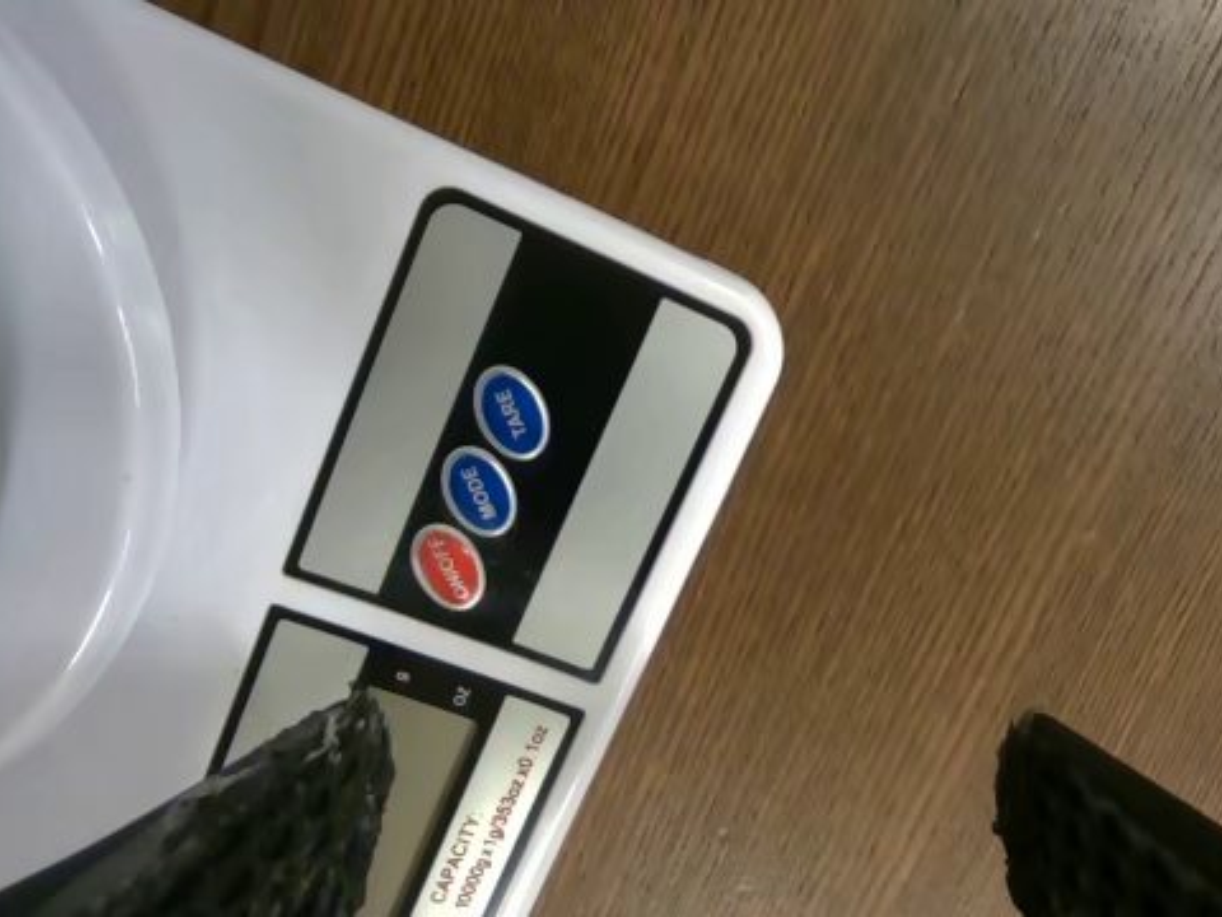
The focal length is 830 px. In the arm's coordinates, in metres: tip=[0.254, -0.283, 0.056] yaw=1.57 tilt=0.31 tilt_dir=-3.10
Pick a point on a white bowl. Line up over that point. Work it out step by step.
White bowl: pixel (36, 424)
Spot straight below the gripper: (709, 585)
Offset right in the image ≈ -0.093 m
Offset up in the image ≈ 0.035 m
Image right, in the arm's axes = (cos(yaw), sin(yaw)) = (cos(1.57), sin(1.57)) = (0.001, 1.000)
Image up, in the arm's axes = (-sin(yaw), cos(yaw)) = (-1.000, 0.001)
Move = offset right × image right + offset up × image up = -0.093 × (0.001, 1.000) + 0.035 × (-1.000, 0.001) = (-0.035, -0.093) m
Target = tip + move = (0.254, -0.283) + (-0.035, -0.093) = (0.219, -0.376) m
Distance to move = √((-0.035)² + (-0.093)²) = 0.099 m
Already lined up (within 0.02 m)? 0.099 ≥ 0.02, so no
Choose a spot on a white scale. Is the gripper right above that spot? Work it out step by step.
White scale: pixel (332, 403)
Spot straight below the gripper: (709, 585)
Offset right in the image ≈ -0.060 m
Offset up in the image ≈ 0.037 m
Image right, in the arm's axes = (cos(yaw), sin(yaw)) = (cos(1.57), sin(1.57)) = (0.001, 1.000)
Image up, in the arm's axes = (-sin(yaw), cos(yaw)) = (-1.000, 0.001)
Move = offset right × image right + offset up × image up = -0.060 × (0.001, 1.000) + 0.037 × (-1.000, 0.001) = (-0.037, -0.060) m
Target = tip + move = (0.254, -0.283) + (-0.037, -0.060) = (0.217, -0.343) m
Distance to move = √((-0.037)² + (-0.060)²) = 0.070 m
Lined up (within 0.02 m)? 0.070 ≥ 0.02, so no
